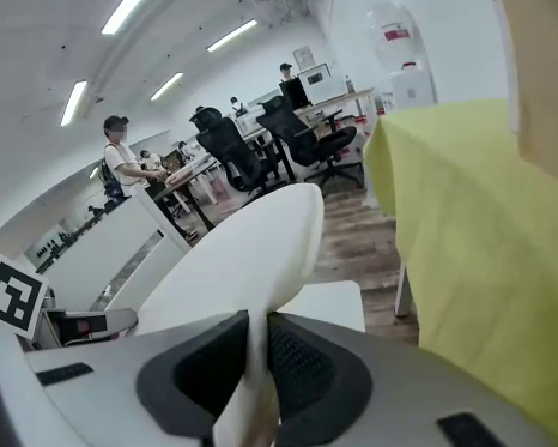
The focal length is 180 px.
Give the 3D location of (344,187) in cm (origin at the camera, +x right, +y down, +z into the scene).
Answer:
(68.0, -37.1, 183.5)

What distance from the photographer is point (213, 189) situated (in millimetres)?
3567

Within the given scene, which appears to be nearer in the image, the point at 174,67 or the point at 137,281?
the point at 137,281

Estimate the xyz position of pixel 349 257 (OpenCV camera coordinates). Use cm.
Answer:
(45.2, 21.4, 113.1)

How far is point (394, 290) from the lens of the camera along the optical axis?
2.743 feet

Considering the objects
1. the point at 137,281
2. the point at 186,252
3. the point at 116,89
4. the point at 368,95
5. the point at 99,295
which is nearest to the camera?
the point at 99,295

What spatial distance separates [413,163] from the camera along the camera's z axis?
0.261 meters

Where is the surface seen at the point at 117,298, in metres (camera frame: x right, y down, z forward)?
(-0.327, 0.157, 0.272)

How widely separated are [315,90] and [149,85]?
196.28 inches

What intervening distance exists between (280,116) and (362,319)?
203.3 cm

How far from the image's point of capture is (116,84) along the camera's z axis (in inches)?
108.05

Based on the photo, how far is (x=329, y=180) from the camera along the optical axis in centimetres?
208.6

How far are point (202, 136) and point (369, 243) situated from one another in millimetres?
1662

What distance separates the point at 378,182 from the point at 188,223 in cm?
302.7

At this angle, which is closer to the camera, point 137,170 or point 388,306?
point 388,306

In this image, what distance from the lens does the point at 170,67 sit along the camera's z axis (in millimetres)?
3594

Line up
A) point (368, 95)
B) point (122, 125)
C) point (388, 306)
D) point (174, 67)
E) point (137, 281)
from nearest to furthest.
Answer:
point (137, 281) → point (388, 306) → point (122, 125) → point (368, 95) → point (174, 67)

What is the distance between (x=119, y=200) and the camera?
1.537 m

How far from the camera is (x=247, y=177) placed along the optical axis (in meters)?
1.747

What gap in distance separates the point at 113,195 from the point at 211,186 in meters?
2.156

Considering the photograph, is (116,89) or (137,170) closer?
(137,170)

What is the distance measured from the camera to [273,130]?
5.697ft

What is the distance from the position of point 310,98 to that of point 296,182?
120.5cm
